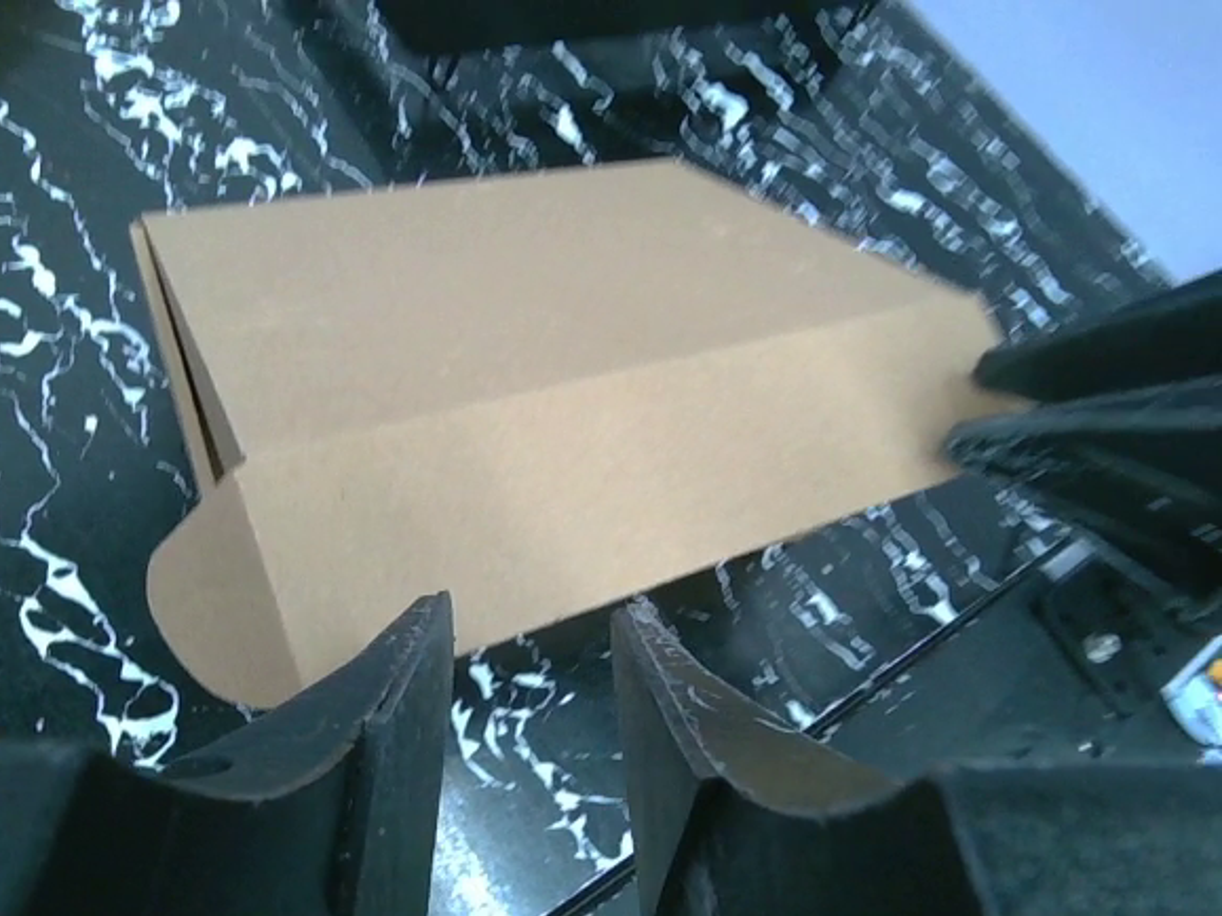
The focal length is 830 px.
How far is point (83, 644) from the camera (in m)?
0.300
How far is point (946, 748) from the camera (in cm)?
37.4
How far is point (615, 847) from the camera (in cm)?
31.9
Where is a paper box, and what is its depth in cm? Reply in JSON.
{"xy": [539, 395], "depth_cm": 22.2}
